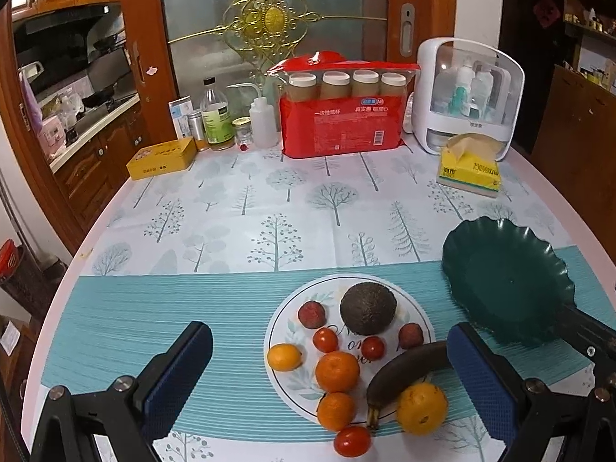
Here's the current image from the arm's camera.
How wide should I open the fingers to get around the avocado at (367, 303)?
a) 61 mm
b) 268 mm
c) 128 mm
a) 61 mm
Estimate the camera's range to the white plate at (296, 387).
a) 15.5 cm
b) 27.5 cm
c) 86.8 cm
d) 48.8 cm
b) 27.5 cm
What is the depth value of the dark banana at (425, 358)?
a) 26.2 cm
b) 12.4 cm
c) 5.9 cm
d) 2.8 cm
a) 26.2 cm
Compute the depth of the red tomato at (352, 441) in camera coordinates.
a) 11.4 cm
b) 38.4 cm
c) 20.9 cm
c) 20.9 cm
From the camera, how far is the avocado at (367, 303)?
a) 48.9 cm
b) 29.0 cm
b) 29.0 cm
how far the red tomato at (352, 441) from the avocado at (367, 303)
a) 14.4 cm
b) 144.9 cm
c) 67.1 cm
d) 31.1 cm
a) 14.4 cm
